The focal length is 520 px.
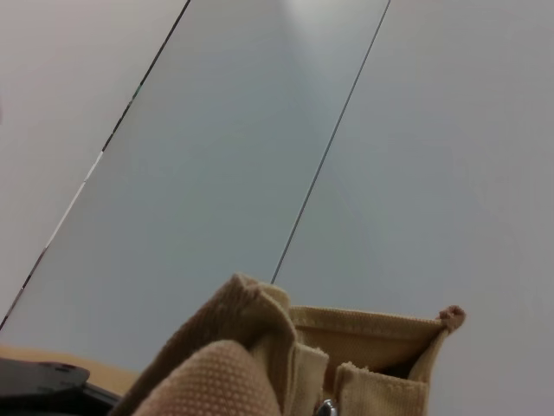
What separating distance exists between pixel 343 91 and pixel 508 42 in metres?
0.19

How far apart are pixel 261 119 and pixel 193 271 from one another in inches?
8.55

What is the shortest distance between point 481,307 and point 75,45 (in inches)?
24.40

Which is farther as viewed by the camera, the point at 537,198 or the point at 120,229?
the point at 120,229

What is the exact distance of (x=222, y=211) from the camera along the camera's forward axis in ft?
2.08

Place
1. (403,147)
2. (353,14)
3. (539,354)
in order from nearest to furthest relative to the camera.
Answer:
(539,354) < (403,147) < (353,14)

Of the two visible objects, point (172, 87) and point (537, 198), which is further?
point (172, 87)

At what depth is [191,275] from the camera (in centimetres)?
60.5

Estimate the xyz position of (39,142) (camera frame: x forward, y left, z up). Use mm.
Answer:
(705, 324, 89)

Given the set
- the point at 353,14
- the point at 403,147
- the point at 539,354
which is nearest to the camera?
the point at 539,354

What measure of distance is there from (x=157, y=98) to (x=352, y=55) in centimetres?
30.1

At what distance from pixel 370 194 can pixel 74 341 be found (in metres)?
0.38

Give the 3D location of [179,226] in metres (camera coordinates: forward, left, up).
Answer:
(0.646, 0.127, -0.021)

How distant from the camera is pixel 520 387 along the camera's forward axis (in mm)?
418

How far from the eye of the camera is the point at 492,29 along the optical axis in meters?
0.60

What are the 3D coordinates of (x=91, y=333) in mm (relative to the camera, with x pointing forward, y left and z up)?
(618, 224, -145)

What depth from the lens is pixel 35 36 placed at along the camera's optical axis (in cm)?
69.3

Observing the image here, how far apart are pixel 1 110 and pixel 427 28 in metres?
0.54

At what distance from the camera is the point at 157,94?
0.79m

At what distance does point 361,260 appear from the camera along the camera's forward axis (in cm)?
52.8

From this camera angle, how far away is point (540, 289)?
0.45 m

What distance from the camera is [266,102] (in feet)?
2.27
